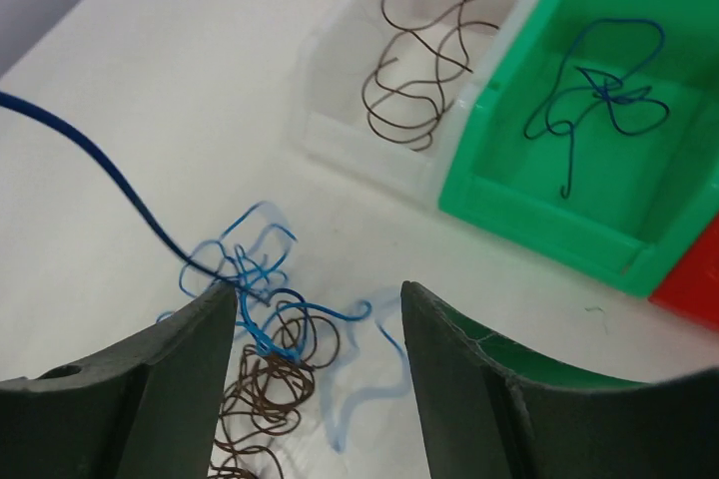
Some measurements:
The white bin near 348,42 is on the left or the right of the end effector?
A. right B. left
A
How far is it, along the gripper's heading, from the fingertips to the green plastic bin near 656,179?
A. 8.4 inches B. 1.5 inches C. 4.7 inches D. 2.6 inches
C
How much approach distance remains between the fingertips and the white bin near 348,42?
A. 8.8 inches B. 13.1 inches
A
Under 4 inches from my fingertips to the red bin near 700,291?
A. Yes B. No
B
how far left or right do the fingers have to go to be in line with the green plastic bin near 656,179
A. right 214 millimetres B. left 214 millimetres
A
